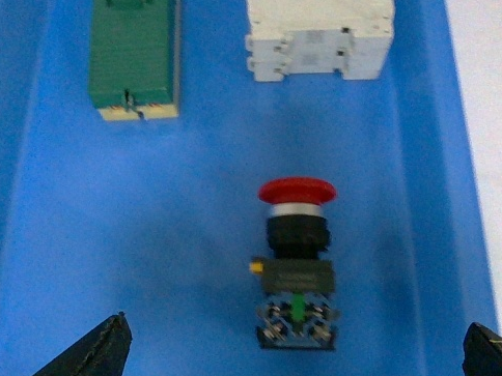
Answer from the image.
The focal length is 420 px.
Input: lateral offset of the blue tray located at [45, 287] from the gripper fingers in millimetres? No need to be exact.
Output: Left 116 mm
Input: Need the vertical delta between the gripper's pointing axis and the green switch located at [137, 55] in gripper coordinates. (Unit: millimetres) No need to be exact.
Output: Up 42 mm
Input: Do you need to move left to be aligned with the white block located at [321, 25]? (yes/no)
Output: No
Input: Point the gripper at the white block located at [321, 25]: going by the camera picture, up or down?
Output: Up
Input: How far to the left or right of where the gripper is pointing is the button located at [297, 262] in millimetres? No need to be exact.
Output: Right 10 mm
Input: How much left-right adjustment before the fingers are lined up with the green switch located at [137, 55] in millimetres? No need to be exact.
Output: Left 69 mm
Input: Along the direction of approach, how far does the button located at [297, 262] lie ahead of the tips in millimetres? No need to be exact.
Output: 69 mm
Input: How much further along its pointing direction must the tool tip go to reach the level of the white block located at [321, 25] in millimetres? No need to be exact.
Output: 151 mm
